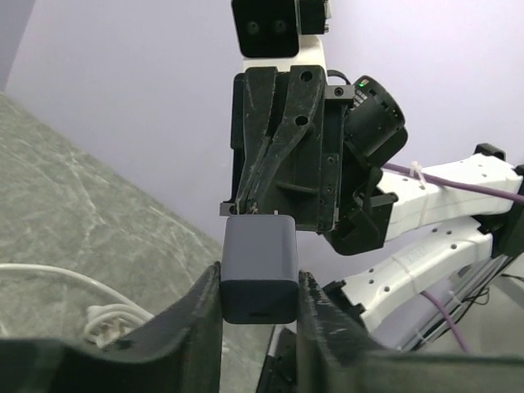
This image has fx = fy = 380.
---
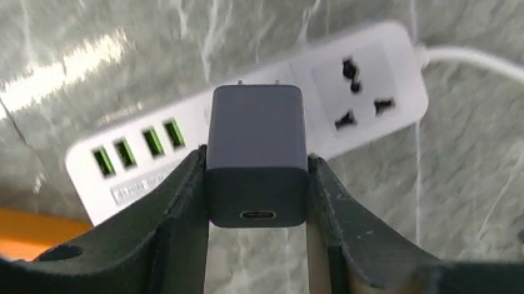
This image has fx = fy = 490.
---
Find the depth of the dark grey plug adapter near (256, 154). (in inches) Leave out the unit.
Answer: 5.1
